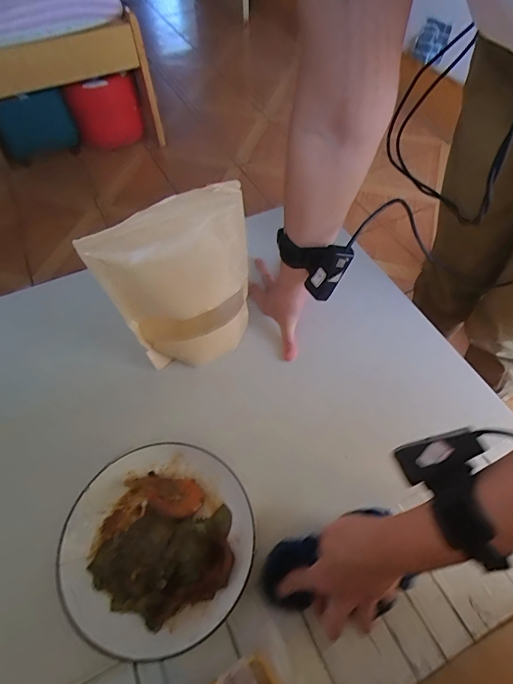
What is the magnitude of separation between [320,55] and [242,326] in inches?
13.27

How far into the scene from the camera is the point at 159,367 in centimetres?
56.3

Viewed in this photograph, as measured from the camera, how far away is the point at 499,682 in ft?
1.04

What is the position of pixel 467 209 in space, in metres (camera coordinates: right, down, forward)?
(0.292, -0.183, 0.537)

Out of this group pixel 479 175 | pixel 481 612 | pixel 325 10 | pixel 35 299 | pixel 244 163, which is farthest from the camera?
pixel 244 163

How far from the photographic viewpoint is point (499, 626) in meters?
0.41

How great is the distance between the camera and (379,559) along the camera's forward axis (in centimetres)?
34.2

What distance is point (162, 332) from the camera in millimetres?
498

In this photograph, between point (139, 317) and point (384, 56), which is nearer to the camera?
point (384, 56)

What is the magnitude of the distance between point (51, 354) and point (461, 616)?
715mm

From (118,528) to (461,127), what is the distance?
26.56 inches

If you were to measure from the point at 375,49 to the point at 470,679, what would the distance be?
53.0cm

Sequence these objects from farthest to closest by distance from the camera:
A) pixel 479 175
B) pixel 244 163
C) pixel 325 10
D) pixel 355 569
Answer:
pixel 244 163 → pixel 479 175 → pixel 355 569 → pixel 325 10

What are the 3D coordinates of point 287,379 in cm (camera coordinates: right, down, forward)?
(4.8, 5.7, 60.0)

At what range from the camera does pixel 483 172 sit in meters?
0.51

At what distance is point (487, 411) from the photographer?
1.718 ft

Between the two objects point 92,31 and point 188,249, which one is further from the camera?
point 92,31

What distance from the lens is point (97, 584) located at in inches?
16.19

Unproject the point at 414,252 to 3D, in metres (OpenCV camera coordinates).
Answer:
(0.513, -0.292, 1.260)

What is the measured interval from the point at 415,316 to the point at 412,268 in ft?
2.46

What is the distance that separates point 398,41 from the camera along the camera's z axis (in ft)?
0.97

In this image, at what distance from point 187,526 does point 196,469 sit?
6.8 centimetres

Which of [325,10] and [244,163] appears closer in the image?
[325,10]
